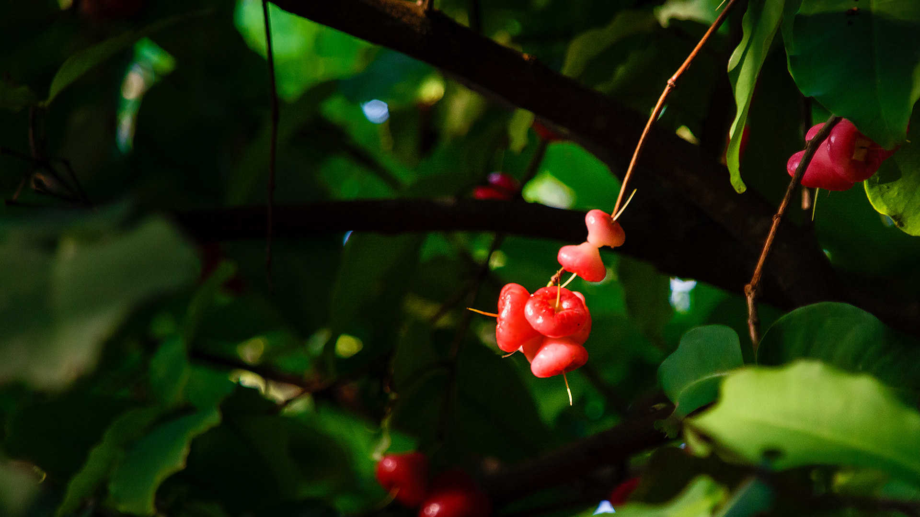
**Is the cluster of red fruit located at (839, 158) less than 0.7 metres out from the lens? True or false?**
True.

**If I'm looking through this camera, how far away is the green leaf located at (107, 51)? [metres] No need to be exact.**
0.60 metres.

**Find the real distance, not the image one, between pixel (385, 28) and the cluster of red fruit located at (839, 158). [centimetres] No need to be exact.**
24 centimetres.

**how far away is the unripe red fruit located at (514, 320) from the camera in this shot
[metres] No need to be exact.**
0.48 metres.

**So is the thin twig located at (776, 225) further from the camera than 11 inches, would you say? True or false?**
True.

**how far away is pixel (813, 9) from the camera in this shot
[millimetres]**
428 millimetres.

